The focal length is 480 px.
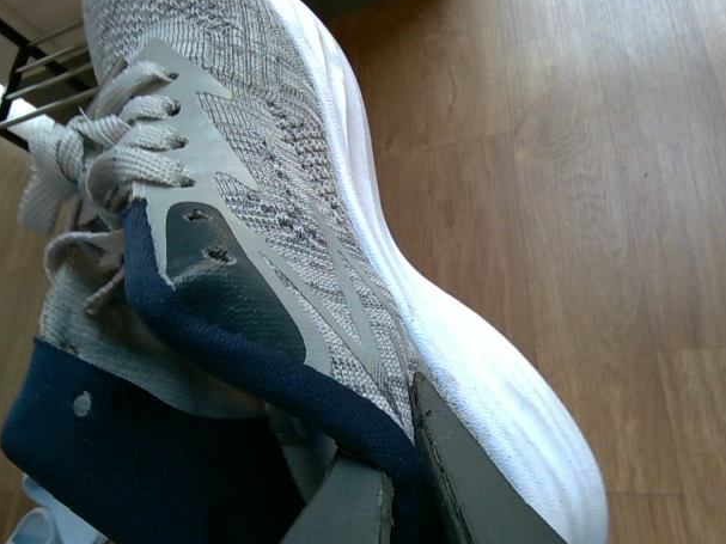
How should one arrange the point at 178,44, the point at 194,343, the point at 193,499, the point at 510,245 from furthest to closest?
1. the point at 510,245
2. the point at 178,44
3. the point at 193,499
4. the point at 194,343

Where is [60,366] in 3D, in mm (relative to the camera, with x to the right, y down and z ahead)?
(-63, 20, 98)

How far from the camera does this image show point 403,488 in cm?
6.9

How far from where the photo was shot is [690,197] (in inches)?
20.27

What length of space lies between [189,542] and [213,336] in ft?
0.183

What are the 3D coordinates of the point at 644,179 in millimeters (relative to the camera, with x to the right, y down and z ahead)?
(319, -105, 540)

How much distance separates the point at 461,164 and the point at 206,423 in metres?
0.579

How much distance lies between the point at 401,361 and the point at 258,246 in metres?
0.035

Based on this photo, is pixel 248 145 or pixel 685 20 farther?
pixel 685 20

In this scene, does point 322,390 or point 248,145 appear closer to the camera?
point 322,390

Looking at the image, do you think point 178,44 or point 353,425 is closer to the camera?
point 353,425

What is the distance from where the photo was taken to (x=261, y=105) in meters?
0.131

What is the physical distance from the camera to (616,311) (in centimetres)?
50.6

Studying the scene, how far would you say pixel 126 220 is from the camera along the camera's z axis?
3.49 inches

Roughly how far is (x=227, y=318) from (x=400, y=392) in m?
0.033

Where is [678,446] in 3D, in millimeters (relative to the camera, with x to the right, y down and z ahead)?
(301, 167, 447)

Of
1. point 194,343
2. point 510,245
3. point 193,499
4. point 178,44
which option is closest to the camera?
point 194,343

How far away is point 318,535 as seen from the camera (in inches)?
2.29

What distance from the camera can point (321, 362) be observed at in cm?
7.9

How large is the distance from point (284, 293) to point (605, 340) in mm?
502

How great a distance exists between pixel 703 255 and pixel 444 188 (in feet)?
0.973

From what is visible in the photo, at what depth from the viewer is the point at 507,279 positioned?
1.828 ft

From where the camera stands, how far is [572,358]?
0.505m
